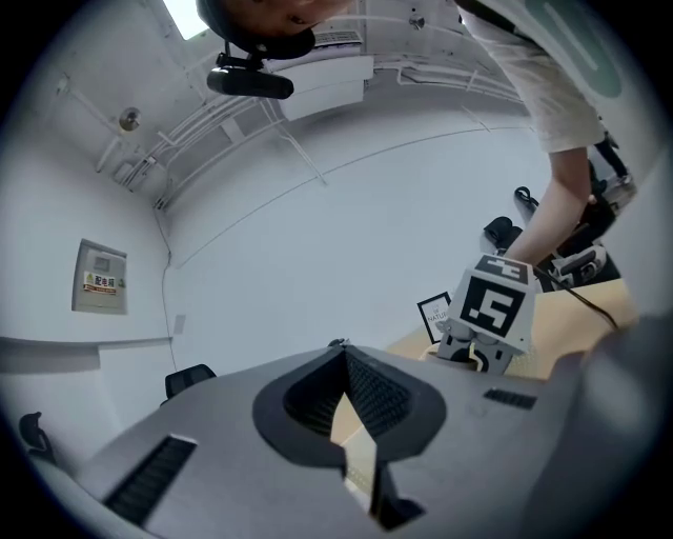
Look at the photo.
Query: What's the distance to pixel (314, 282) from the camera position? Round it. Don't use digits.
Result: One hundred six centimetres
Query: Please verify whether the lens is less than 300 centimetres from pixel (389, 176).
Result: Yep
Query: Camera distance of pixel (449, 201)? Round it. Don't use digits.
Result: One hundred ten centimetres
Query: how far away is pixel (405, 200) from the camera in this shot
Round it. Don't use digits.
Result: One hundred twelve centimetres
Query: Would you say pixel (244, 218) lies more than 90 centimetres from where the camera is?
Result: Yep
